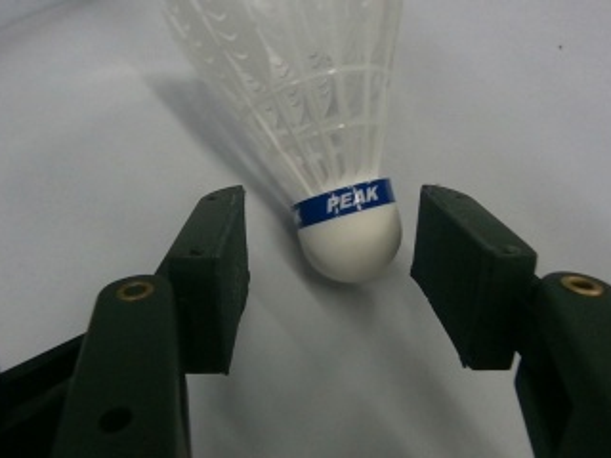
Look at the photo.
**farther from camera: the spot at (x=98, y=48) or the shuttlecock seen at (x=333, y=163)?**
the spot at (x=98, y=48)

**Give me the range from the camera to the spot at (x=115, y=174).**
approx. 4.7 in

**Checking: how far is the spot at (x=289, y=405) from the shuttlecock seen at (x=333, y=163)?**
approx. 2.4 in

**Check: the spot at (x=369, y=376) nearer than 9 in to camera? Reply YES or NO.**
YES

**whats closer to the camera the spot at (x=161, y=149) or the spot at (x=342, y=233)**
the spot at (x=342, y=233)

